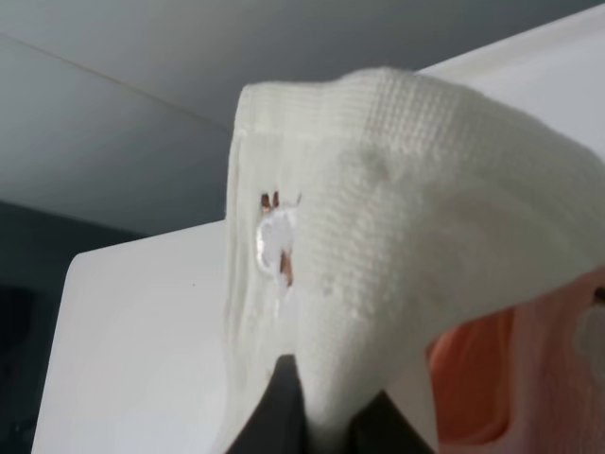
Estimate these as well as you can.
Along the viewing direction, how far away is the surface at (163, 410)?
Approx. 45.1 cm.
